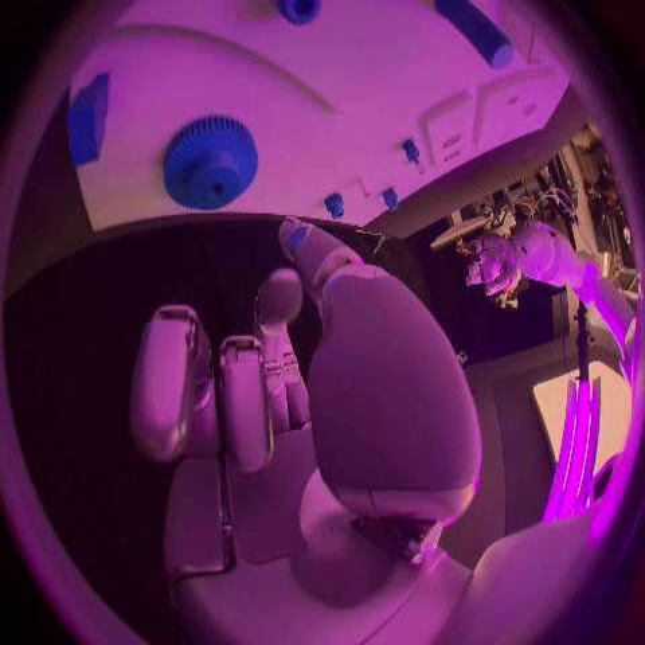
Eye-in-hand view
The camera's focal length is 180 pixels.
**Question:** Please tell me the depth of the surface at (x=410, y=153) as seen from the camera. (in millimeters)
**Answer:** 139 mm.

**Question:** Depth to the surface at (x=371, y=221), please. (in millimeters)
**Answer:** 335 mm.

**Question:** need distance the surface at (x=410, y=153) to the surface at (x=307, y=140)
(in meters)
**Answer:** 0.110 m.

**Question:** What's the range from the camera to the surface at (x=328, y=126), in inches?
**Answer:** 4.0 in.

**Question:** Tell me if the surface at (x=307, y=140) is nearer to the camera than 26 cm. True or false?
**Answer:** True.

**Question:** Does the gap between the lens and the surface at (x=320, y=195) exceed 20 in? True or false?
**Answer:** False.

